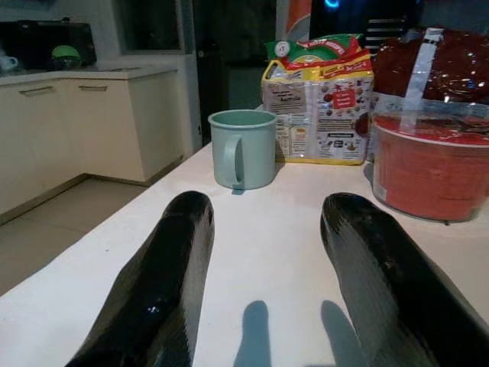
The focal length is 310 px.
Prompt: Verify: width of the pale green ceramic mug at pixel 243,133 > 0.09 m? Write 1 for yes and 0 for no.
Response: 0

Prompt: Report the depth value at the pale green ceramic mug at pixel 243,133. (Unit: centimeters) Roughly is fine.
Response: It's 34 cm away.

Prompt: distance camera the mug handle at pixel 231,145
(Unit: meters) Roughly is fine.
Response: Roughly 0.34 m from the viewpoint.

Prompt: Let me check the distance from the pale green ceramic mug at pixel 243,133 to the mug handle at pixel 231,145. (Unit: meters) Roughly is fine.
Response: Straight line: 0.02 m.

